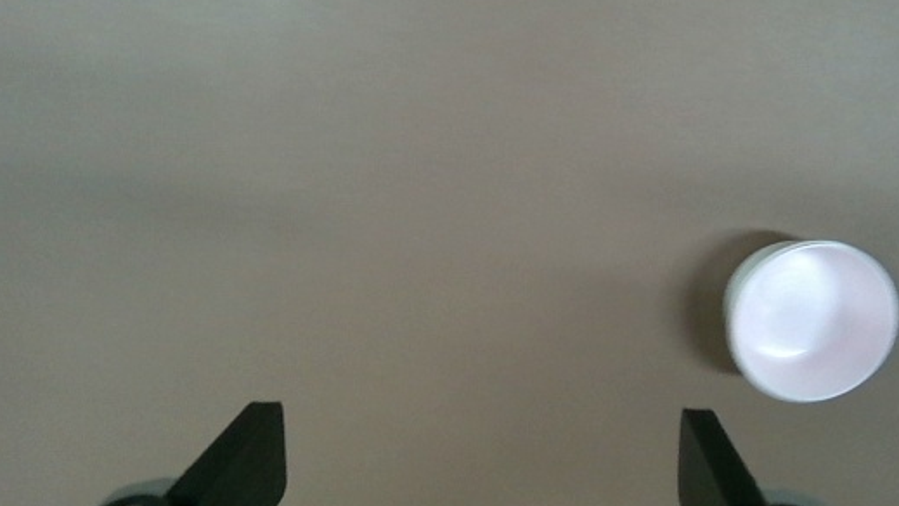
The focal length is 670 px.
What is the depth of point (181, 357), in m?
0.522
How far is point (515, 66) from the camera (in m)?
0.489
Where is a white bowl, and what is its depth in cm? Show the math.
Pixel: (809, 305)
Endpoints: (728, 321), (898, 321)
Apparent size = 898 - 728 = 170 px
True size ~ 12.4 cm
Distance from the camera = focal length * true size / apparent size = 670 * 12.4 / 170 = 48.9 cm
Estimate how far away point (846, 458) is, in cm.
55.1
